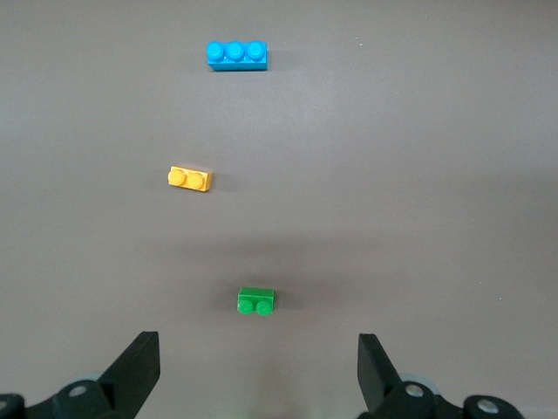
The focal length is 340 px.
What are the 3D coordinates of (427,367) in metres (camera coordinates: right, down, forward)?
(0.288, 0.305, 0.661)

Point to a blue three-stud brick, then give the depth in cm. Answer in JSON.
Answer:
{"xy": [236, 55], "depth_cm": 52.5}

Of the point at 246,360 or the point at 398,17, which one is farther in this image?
the point at 246,360

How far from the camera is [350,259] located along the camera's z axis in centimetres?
62.6

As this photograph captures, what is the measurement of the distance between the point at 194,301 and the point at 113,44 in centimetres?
47.5

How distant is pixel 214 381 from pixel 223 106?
524 millimetres

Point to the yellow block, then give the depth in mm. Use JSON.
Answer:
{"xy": [190, 178], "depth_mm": 556}

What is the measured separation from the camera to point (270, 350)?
0.656 m

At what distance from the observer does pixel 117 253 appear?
24.61 inches

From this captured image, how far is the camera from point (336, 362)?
2.163ft

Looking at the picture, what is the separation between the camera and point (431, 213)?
2.008ft

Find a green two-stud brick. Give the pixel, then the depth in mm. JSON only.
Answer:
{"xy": [256, 301], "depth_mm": 593}

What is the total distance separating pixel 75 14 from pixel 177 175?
319 millimetres

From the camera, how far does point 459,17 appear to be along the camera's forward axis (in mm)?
559

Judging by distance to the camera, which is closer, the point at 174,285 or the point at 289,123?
the point at 289,123

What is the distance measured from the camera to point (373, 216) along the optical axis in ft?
2.012

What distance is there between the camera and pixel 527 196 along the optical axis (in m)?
0.606

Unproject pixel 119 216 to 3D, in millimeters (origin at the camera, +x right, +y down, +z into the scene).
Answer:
(-295, 7, 614)

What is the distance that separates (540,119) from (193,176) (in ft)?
1.992
